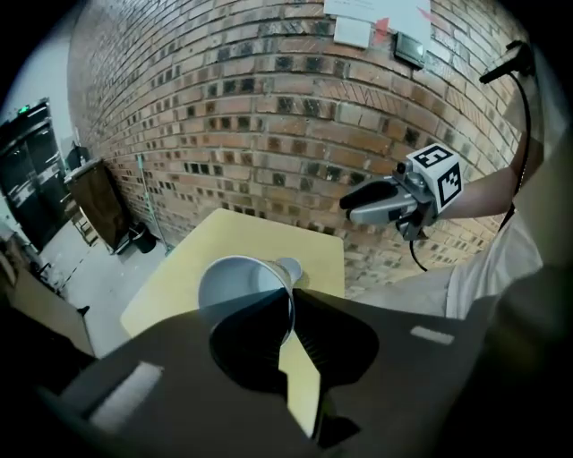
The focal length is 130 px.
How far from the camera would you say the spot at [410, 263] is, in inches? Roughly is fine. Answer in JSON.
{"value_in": 22}
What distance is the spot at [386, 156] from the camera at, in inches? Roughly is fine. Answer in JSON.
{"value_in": 13}
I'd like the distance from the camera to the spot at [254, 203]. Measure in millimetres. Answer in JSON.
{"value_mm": 564}
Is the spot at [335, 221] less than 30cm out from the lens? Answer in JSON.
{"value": false}
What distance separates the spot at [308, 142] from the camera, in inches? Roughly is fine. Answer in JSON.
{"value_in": 15}
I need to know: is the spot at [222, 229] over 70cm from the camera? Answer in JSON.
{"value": false}
